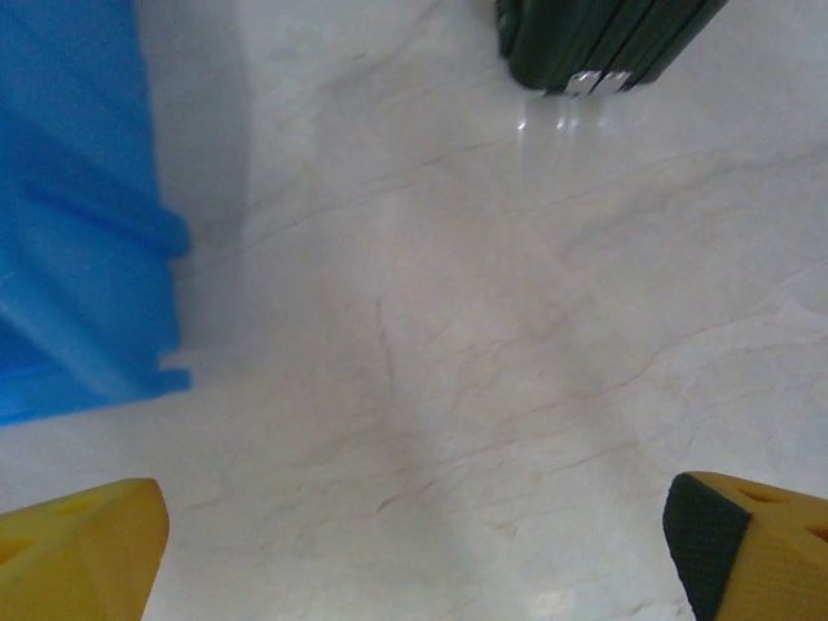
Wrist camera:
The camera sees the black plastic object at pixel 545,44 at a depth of 0.18 m.
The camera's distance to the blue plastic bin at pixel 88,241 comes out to 0.15 m.
